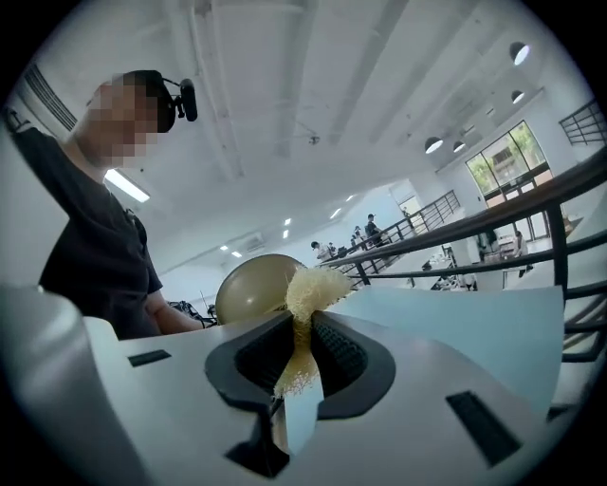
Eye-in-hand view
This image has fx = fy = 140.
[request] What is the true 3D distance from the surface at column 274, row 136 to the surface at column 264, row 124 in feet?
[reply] 1.3 feet
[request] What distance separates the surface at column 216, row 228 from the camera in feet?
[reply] 9.3 feet
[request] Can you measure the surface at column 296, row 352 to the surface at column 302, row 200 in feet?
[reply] 11.2 feet
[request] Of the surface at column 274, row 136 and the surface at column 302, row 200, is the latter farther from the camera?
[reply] Yes
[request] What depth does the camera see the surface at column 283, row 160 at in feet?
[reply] 10.7 feet
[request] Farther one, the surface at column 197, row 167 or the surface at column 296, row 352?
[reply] The surface at column 197, row 167
